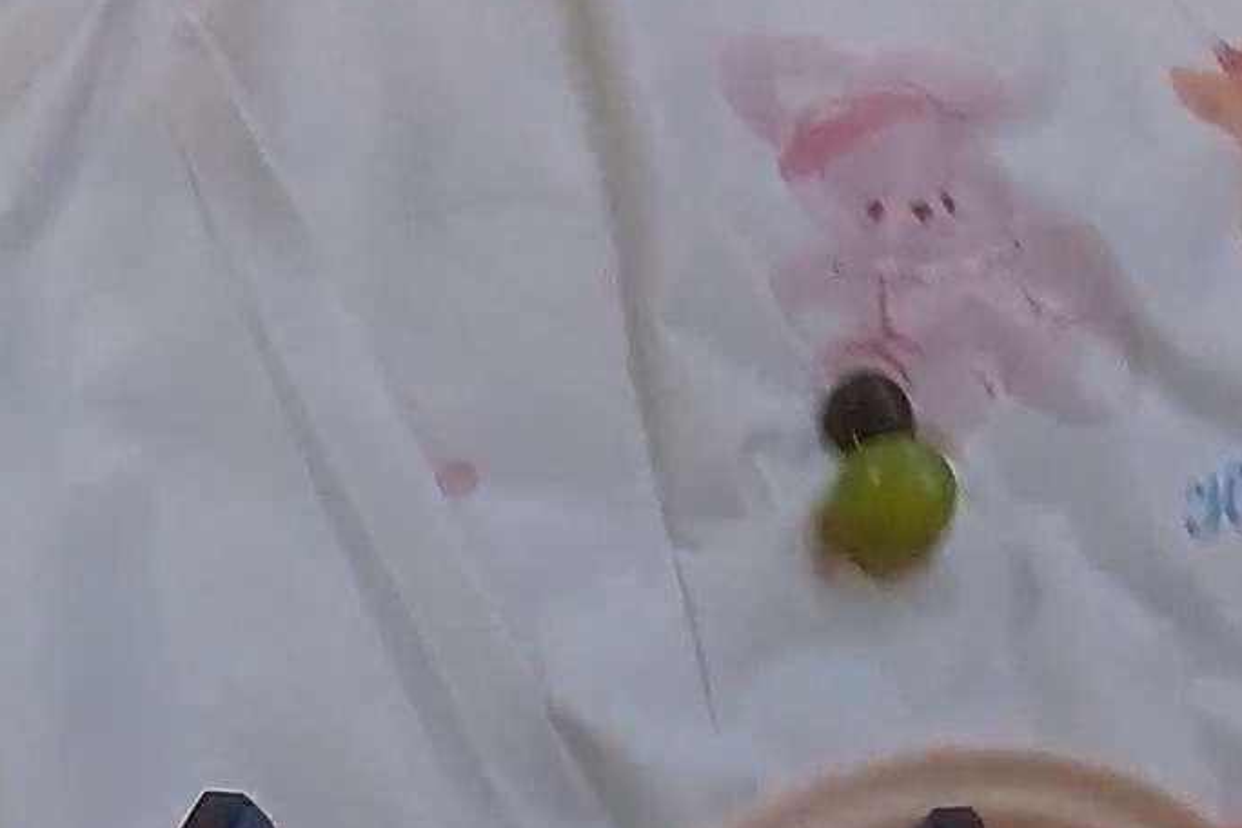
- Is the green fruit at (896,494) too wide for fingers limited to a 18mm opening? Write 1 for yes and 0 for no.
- 1
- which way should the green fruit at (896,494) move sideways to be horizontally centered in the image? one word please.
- left
